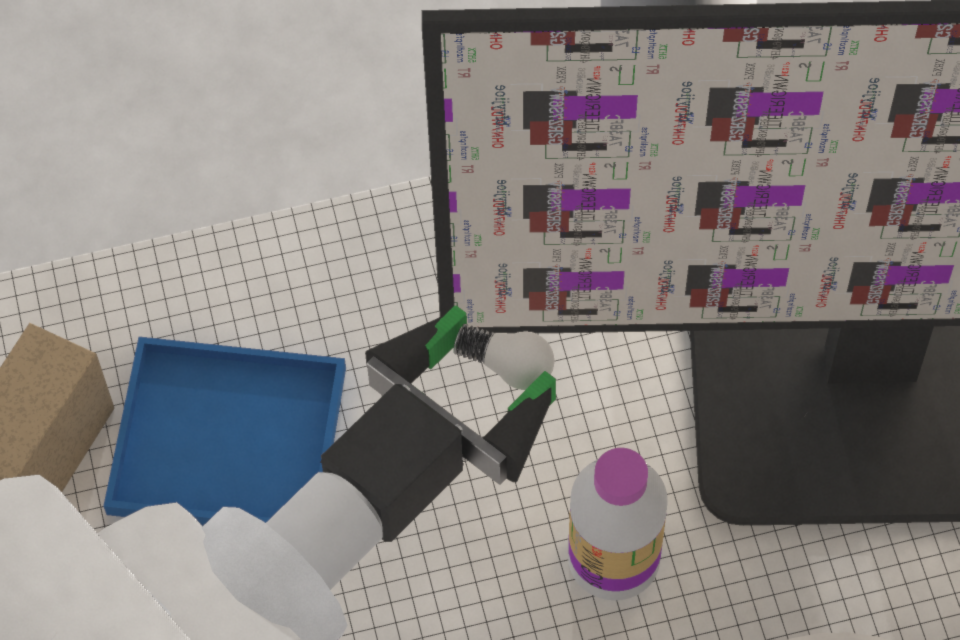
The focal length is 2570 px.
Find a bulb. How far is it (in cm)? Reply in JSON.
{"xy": [507, 354], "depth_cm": 126.4}
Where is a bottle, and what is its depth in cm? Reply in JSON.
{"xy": [616, 525], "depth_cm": 144.8}
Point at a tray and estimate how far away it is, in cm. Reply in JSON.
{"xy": [222, 428], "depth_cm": 158.5}
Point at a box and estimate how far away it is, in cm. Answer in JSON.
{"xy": [49, 406], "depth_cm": 151.1}
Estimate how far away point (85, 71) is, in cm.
266.1
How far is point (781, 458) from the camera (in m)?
1.563
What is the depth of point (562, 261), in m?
1.420
